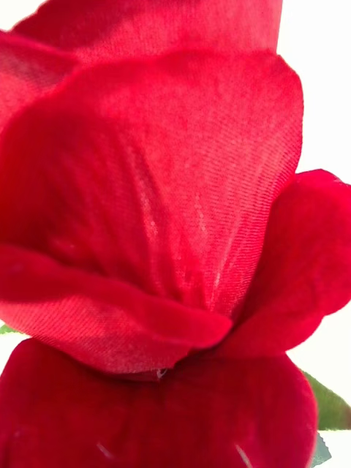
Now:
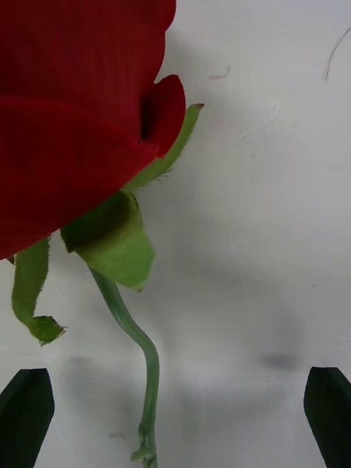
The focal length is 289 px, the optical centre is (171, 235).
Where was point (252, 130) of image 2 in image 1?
out of view
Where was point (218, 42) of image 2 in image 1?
out of view
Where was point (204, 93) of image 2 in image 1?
out of view
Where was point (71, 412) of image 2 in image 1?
out of view
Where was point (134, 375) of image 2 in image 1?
out of view
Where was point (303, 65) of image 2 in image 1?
out of view
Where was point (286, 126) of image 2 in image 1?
out of view
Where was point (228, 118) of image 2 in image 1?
out of view
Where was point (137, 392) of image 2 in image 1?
out of view
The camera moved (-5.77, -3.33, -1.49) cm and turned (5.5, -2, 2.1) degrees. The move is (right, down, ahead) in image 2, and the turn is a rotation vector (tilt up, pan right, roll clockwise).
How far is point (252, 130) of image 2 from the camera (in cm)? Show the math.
Same point in image 1: out of view, so can't triangulate
Depth ≈ 9.1 cm
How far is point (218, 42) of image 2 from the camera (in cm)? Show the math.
Same point in image 1: out of view, so can't triangulate
Depth ≈ 8.7 cm
